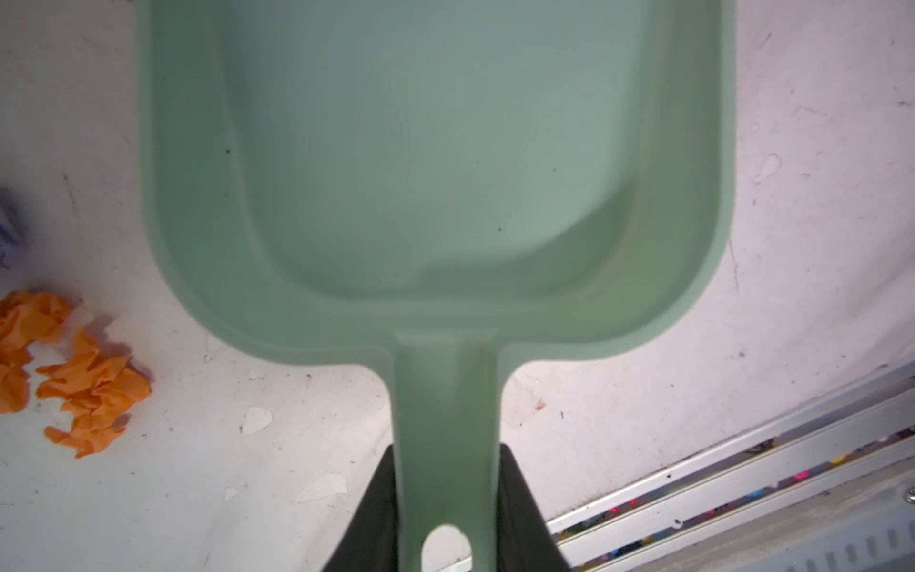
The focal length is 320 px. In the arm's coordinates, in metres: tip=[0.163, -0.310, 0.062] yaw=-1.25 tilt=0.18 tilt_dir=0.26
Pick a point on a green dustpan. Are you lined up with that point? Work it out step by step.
Green dustpan: at (440, 185)
Where the gripper would land: (447, 468)
Offset right in the picture ≈ -0.001 m
Offset up in the picture ≈ 0.074 m
Picture right, in the arm's axes = (cos(yaw), sin(yaw)) = (cos(-1.25), sin(-1.25)) = (0.315, -0.949)
Picture up, in the arm's axes = (-sin(yaw), cos(yaw)) = (0.949, 0.315)
Move = offset right × picture right + offset up × picture up = -0.001 × (0.315, -0.949) + 0.074 × (0.949, 0.315) = (0.070, 0.024) m
Target = tip + move = (0.163, -0.310) + (0.070, 0.024) = (0.233, -0.286) m
Distance to move = √(0.070² + 0.024²) = 0.074 m
Lined up (within 0.02 m)? 0.074 ≥ 0.02, so no
